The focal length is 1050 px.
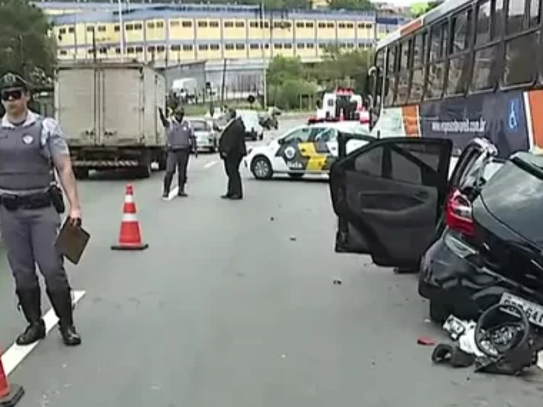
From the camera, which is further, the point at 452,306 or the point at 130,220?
the point at 130,220

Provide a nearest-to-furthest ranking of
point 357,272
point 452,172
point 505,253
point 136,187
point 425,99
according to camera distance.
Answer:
point 505,253 → point 452,172 → point 357,272 → point 425,99 → point 136,187

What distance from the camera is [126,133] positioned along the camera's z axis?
26727mm

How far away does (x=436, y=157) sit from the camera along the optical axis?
9.39m

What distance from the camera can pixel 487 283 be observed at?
7.60 meters

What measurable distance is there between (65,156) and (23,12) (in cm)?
6171

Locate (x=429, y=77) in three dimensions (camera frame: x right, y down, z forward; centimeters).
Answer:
(227, -180, 1501)

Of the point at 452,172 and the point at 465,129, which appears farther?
the point at 465,129

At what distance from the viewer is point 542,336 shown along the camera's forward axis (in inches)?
291

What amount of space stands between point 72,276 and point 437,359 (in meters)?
5.07

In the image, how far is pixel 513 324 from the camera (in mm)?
7205

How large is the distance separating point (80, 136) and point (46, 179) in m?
19.4

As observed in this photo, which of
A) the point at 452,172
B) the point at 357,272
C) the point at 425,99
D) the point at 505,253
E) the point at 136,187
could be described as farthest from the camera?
the point at 136,187

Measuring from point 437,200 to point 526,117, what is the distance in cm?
162

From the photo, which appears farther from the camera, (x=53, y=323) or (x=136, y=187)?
(x=136, y=187)

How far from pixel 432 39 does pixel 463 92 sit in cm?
235

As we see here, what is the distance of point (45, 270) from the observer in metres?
7.64

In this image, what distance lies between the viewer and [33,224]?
25.0 ft

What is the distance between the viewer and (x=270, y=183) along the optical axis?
85.0 feet

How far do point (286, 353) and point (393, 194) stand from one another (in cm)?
244

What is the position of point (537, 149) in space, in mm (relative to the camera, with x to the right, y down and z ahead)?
(2532, -517, 9878)

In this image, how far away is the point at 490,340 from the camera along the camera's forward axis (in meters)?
7.09

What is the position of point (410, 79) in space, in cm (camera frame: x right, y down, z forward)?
(220, -196, 1651)
